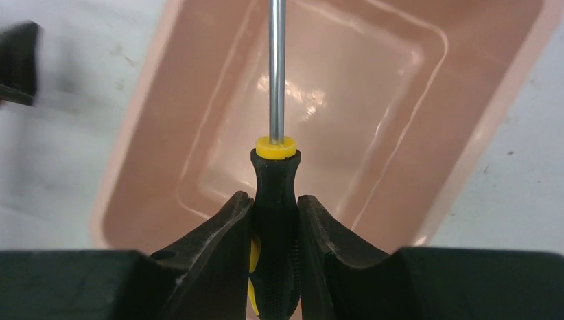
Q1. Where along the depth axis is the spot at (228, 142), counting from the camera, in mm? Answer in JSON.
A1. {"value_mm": 336}

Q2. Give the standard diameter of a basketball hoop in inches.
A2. 18 inches

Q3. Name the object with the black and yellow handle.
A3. It is a screwdriver.

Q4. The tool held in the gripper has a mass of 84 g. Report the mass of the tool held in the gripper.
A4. The tool held in the gripper has a mass of 84 g.

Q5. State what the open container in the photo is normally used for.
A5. Holding or storing things

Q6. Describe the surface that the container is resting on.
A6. The container is resting on a plain, light grey or whitish surface.

